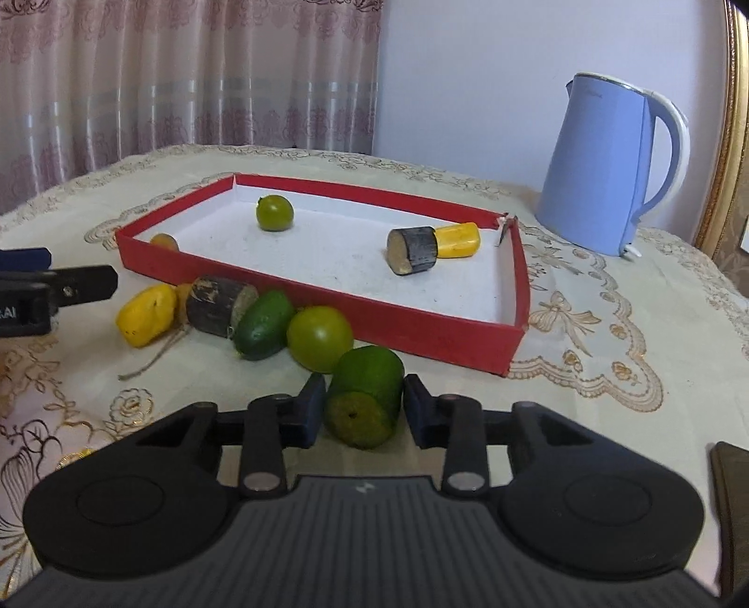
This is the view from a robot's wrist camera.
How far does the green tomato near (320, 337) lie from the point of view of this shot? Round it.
0.17 m
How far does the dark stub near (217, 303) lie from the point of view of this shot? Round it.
0.18 m
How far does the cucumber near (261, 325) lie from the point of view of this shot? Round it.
0.18 m
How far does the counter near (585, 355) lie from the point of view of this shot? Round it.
0.21 m
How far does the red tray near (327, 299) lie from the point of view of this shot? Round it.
0.19 m
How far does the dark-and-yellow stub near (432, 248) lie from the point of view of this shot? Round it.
0.26 m
